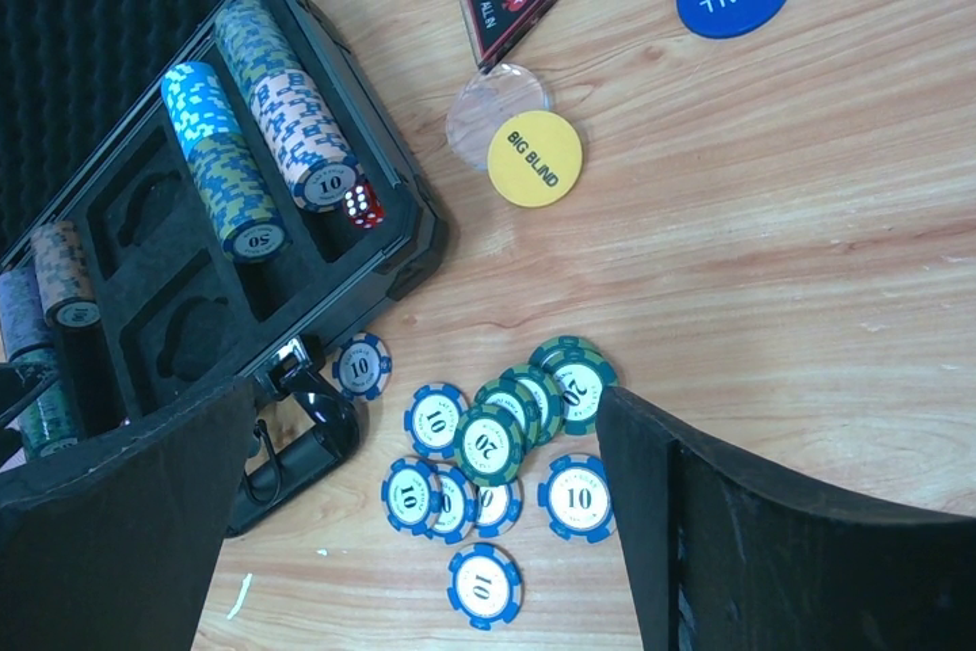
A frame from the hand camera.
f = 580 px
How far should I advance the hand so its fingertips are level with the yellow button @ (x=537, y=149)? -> about 6.7 in
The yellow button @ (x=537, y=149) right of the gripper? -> yes
